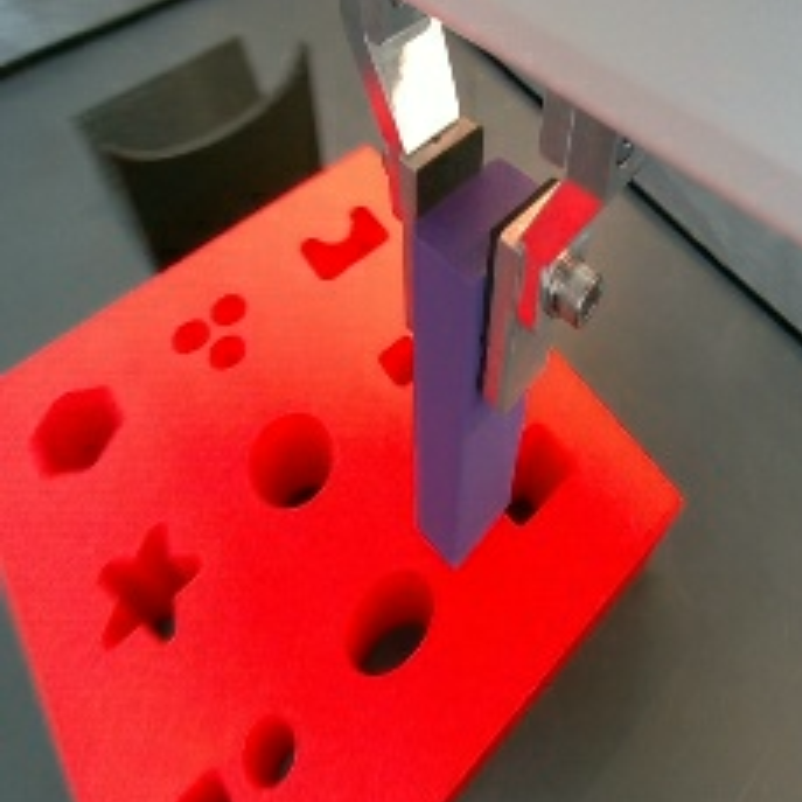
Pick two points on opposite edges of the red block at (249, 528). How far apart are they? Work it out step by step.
Physical size ≈ 23.1 cm
Edges: (74, 333), (469, 773)
Apparent size = √((469 − 74)² + (773 − 333)²) = 591 px
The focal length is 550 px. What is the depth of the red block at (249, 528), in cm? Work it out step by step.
Distance from the camera = focal length × physical size / apparent size = 550 × 23.1 / 591 = 21.5 cm
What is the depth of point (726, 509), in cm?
28.5
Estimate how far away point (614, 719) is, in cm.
24.2
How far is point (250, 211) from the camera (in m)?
0.345
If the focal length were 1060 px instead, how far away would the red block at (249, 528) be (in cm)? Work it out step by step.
Distance from the camera = focal length × physical size / apparent size = 1060 × 23.1 / 591 = 41.4 cm
